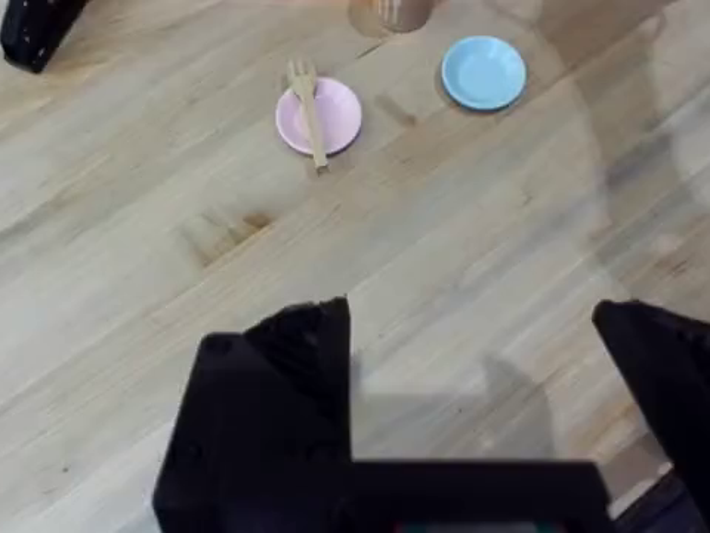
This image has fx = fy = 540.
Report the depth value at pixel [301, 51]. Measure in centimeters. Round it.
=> 53 centimeters
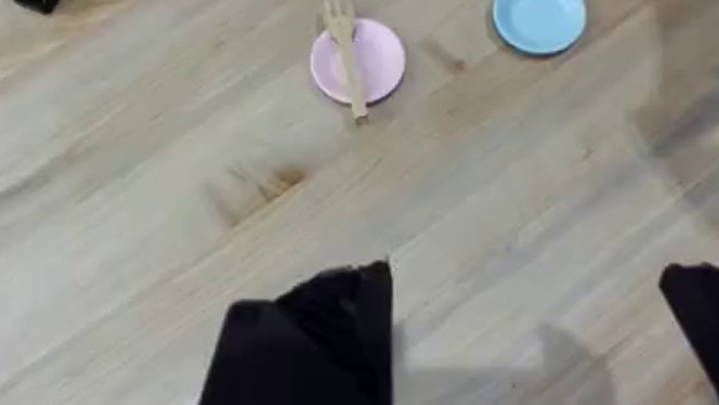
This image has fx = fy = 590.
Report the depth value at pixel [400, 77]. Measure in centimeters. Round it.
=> 50 centimeters
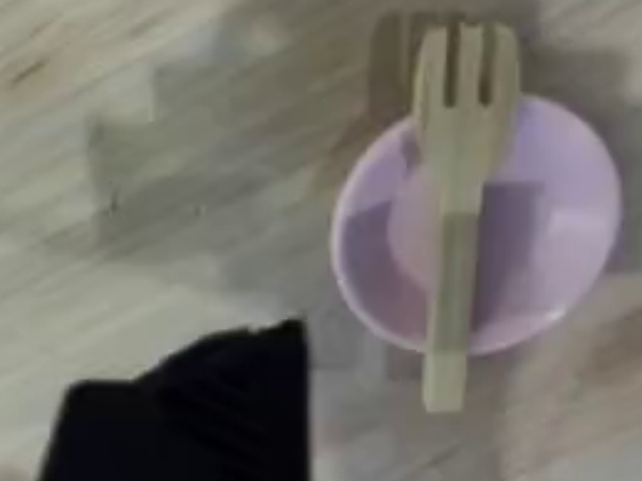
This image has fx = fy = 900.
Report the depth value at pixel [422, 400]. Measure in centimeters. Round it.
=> 28 centimeters
